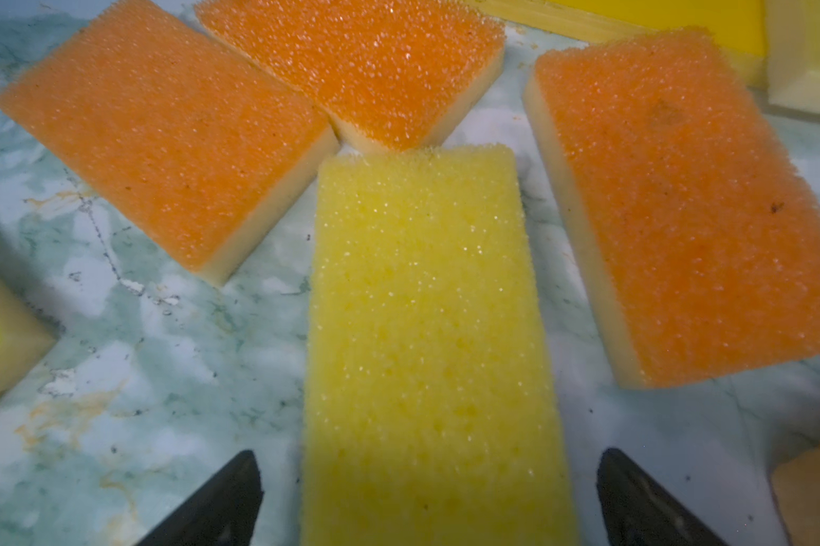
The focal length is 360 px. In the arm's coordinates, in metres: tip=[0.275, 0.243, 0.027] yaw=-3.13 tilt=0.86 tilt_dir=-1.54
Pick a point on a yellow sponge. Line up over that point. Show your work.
Yellow sponge: at (436, 471)
Going straight down, the gripper lands at: (417, 471)
Gap right in the picture ≈ 0.005 m
Gap up in the picture ≈ 0.000 m
Picture right, in the arm's axes = (cos(yaw), sin(yaw)) = (cos(-3.13), sin(-3.13)) = (-1.000, -0.012)
Picture up, in the arm's axes = (-sin(yaw), cos(yaw)) = (0.012, -1.000)
Move = gap right × picture right + gap up × picture up = 0.005 × (-1.000, -0.012) + 0.000 × (0.012, -1.000) = (-0.005, 0.000) m
New position = tip + move = (0.275, 0.243) + (-0.005, 0.000) = (0.270, 0.243) m
Distance to move = √((-0.005)² + 0.000²) = 0.005 m
Lined up before the move (within 0.02 m)? 0.005 < 0.02, so yes
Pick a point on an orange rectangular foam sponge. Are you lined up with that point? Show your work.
Orange rectangular foam sponge: at (722, 278)
Going straight down, the gripper lands at: (417, 471)
Gap right in the picture ≈ 0.093 m
Gap up in the picture ≈ 0.049 m
Picture right, in the arm's axes = (cos(yaw), sin(yaw)) = (cos(-3.13), sin(-3.13)) = (-1.000, -0.012)
Picture up, in the arm's axes = (-sin(yaw), cos(yaw)) = (0.012, -1.000)
Move = gap right × picture right + gap up × picture up = 0.093 × (-1.000, -0.012) + 0.049 × (0.012, -1.000) = (-0.092, -0.050) m
New position = tip + move = (0.275, 0.243) + (-0.092, -0.050) = (0.183, 0.193) m
Distance to move = √((-0.092)² + (-0.050)²) = 0.105 m
Lined up (within 0.02 m)? 0.105 ≥ 0.02, so no
